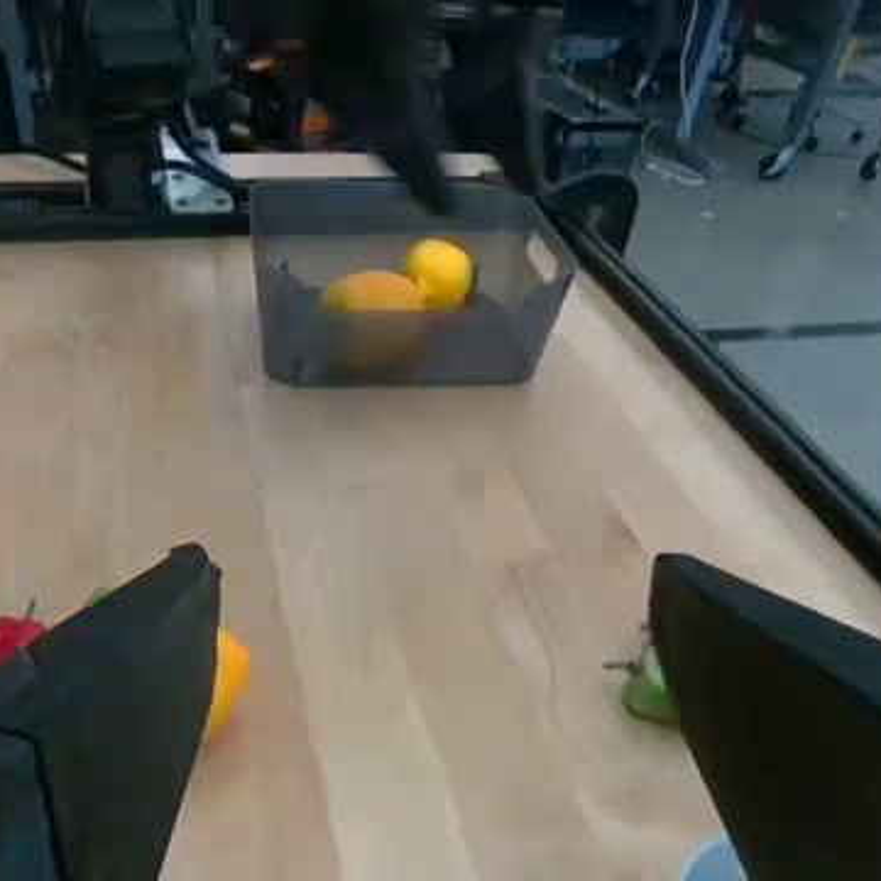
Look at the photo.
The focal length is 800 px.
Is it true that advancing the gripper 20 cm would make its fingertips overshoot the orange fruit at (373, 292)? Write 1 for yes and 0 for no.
0
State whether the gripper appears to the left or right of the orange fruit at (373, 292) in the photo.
Right
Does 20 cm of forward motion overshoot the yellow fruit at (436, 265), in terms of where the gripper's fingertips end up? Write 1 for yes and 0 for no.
0
